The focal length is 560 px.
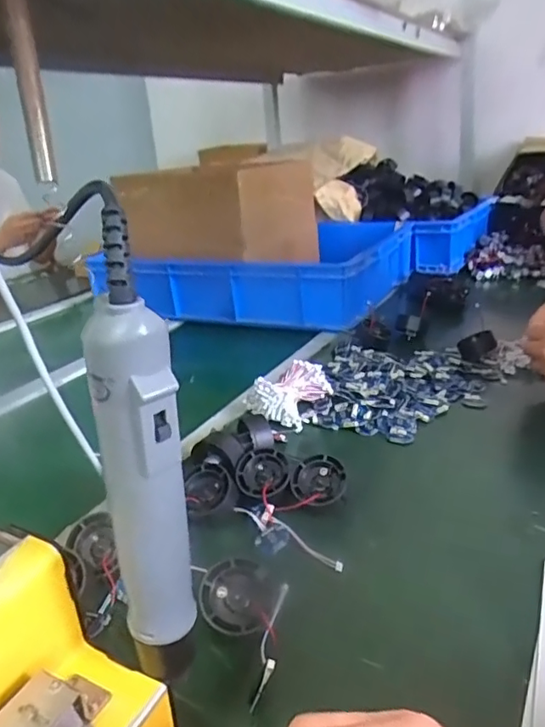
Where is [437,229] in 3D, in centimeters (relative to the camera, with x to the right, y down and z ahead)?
(35.1, -28.5, 118.5)

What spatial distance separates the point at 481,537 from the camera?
491 mm

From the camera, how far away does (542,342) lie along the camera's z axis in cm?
62.2

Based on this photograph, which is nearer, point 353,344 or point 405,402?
point 405,402

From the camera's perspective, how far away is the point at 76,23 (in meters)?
1.416

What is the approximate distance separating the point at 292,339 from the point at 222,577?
0.644 meters

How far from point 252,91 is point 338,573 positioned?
6.831 ft

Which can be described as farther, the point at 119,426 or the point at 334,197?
the point at 334,197

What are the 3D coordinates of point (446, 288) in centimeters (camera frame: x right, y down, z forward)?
(34.8, -15.0, 111.0)

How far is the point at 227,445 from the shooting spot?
0.556m

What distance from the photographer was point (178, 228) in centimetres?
119.8

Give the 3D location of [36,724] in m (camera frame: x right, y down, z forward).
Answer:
(-0.100, 0.153, 0.236)

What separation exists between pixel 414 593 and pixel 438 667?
0.210 feet

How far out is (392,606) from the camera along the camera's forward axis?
429 millimetres

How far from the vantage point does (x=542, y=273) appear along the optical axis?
1.272 metres

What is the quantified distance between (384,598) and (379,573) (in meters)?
0.022

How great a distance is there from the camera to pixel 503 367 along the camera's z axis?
2.606 feet

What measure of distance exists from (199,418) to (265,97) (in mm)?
1636

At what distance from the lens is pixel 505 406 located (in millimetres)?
708

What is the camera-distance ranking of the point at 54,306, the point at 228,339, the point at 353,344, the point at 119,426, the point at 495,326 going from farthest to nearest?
1. the point at 54,306
2. the point at 495,326
3. the point at 228,339
4. the point at 353,344
5. the point at 119,426

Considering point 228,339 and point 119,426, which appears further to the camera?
point 228,339

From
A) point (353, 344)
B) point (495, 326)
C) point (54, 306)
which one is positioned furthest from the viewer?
point (54, 306)

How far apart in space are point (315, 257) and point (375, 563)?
880 millimetres
